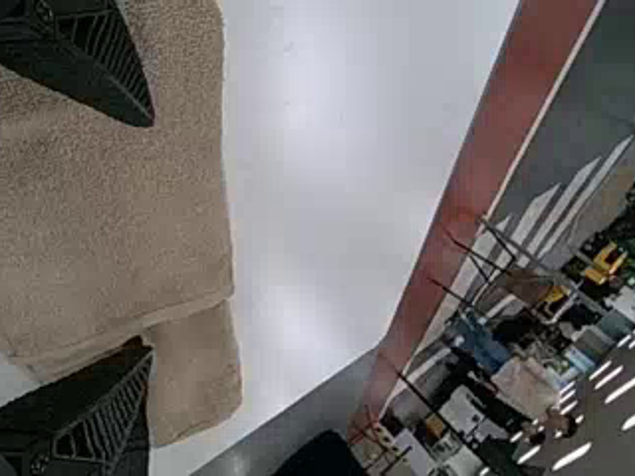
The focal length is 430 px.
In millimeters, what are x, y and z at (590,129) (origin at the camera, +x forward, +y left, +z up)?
(3831, -2474, 983)

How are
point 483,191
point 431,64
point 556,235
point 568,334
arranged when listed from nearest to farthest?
point 431,64 < point 483,191 < point 556,235 < point 568,334

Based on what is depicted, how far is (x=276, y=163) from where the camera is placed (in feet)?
1.131

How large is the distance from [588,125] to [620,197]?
448.3cm

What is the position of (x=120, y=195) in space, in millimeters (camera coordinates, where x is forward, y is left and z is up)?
(255, 117, 25)

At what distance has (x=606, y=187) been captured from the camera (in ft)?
19.297

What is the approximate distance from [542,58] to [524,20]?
0.439 m

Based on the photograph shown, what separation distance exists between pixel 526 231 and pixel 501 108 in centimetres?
252.9

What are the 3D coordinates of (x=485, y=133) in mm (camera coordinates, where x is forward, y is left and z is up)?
(2610, -1026, 639)

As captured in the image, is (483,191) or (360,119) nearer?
(360,119)

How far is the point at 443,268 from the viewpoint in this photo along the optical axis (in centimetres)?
372.8

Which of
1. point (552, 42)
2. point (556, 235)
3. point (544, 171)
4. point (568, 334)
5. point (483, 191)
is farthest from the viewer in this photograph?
point (568, 334)

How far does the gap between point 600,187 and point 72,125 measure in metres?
6.697

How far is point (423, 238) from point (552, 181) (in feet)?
13.361

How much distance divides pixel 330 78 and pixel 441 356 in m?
6.297

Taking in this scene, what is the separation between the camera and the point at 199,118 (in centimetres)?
25.4

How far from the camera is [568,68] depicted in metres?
2.687

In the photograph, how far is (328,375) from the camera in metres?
0.793

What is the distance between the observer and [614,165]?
531.2cm

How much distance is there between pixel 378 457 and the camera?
5730 millimetres

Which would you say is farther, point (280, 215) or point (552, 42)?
point (552, 42)

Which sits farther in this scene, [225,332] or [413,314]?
[413,314]

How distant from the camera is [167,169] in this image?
0.865 feet
